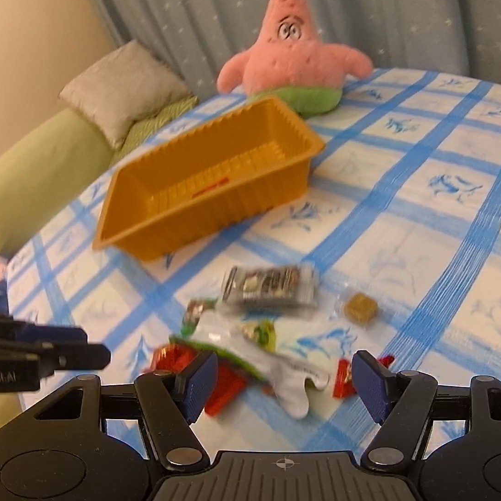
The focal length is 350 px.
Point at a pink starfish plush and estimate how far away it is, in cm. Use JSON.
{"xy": [290, 58], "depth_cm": 43.8}
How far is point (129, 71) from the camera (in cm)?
115.4
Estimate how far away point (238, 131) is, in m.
0.48
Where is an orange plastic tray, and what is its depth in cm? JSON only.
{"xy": [203, 228], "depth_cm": 37.6}
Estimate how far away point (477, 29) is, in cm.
48.2
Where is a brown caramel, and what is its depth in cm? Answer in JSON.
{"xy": [360, 308], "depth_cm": 25.4}
